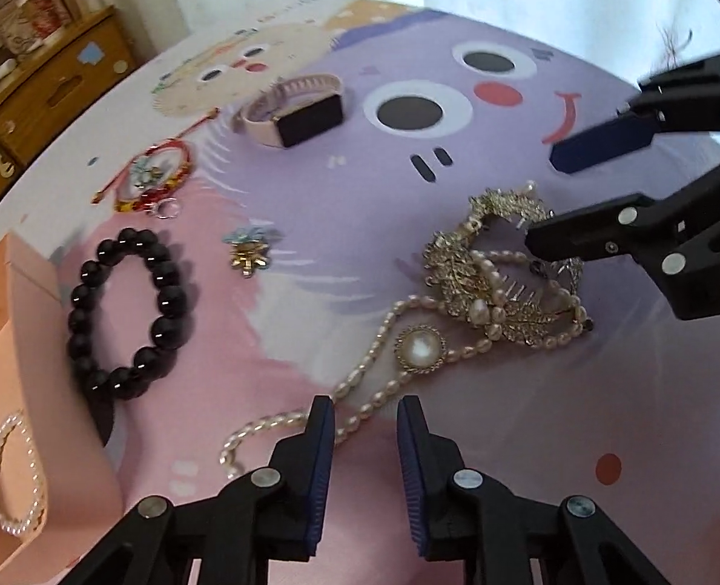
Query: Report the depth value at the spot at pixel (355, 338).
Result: Approximately 14.6 cm.
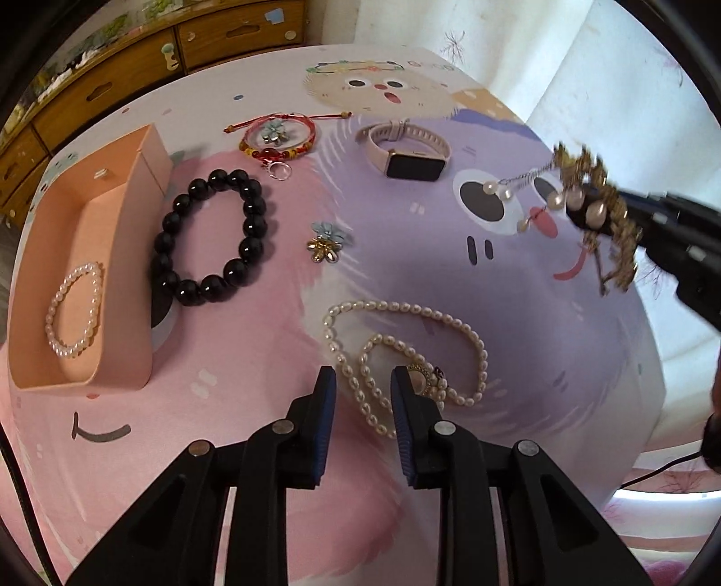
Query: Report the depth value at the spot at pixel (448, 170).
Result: Approximately 19.8 cm.
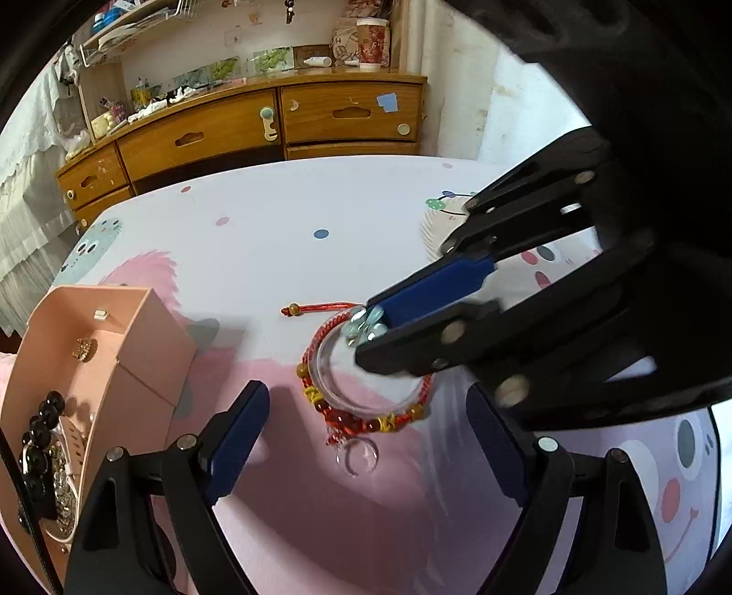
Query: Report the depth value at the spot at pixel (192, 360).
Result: Approximately 12.9 cm.
